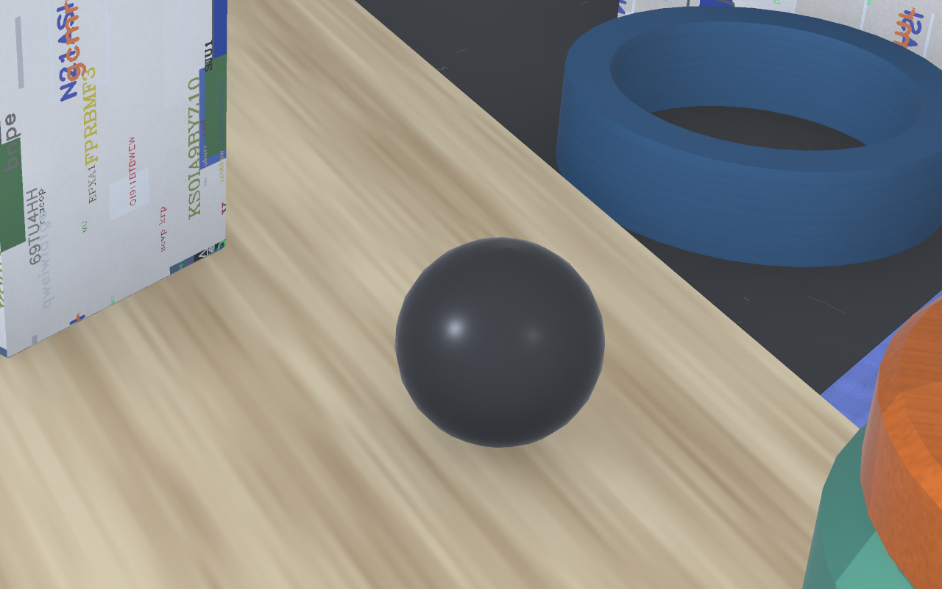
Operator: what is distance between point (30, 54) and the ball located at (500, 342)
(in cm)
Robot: 9.6
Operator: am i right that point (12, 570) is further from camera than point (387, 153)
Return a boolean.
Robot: False
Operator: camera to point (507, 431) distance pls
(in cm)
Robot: 32.1
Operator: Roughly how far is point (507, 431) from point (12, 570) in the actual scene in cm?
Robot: 8.5
